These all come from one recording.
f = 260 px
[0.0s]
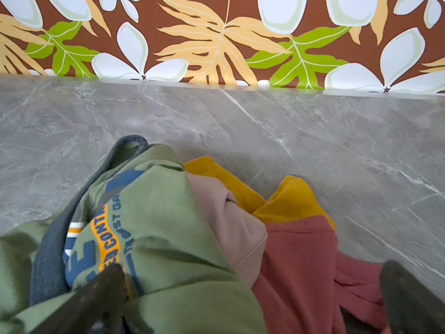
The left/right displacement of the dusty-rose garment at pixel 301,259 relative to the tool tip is 4.6 cm to the right.
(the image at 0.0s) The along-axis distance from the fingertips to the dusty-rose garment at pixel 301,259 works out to 9.0 cm.
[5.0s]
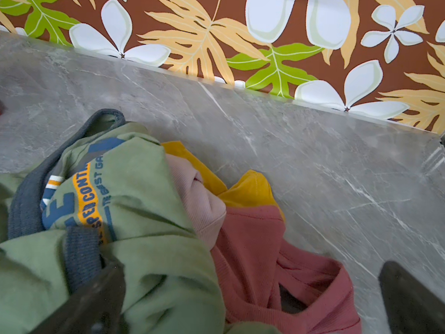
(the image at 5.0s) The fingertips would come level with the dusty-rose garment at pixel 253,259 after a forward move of 10.2 cm.
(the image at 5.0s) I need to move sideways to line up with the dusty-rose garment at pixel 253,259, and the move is 0.5 cm to the right.
